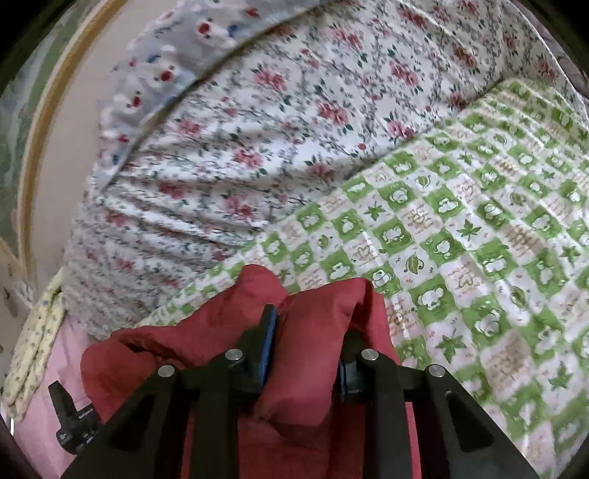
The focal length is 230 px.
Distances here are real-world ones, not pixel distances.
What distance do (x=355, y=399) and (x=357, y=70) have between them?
1.266ft

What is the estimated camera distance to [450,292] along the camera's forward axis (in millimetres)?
176

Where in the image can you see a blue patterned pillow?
(169, 70)

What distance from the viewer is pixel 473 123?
230 millimetres

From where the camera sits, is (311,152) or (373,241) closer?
(373,241)

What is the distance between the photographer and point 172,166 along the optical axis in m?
0.301

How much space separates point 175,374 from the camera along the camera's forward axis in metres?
0.066

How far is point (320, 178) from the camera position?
328mm

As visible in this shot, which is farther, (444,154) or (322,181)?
(322,181)

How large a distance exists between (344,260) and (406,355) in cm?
14.2

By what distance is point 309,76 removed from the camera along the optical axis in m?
0.263

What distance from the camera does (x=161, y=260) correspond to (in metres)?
0.385

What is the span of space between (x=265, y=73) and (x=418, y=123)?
24.9 cm

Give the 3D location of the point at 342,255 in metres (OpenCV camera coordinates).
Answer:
(0.056, 0.005, 0.284)

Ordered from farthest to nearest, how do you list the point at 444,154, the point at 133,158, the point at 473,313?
the point at 133,158
the point at 444,154
the point at 473,313

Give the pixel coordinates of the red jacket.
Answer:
[206, 331]

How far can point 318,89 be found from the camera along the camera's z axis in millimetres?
272

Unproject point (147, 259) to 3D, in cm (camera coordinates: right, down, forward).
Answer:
(-29.8, 1.5, 37.4)

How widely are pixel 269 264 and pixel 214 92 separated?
0.962ft
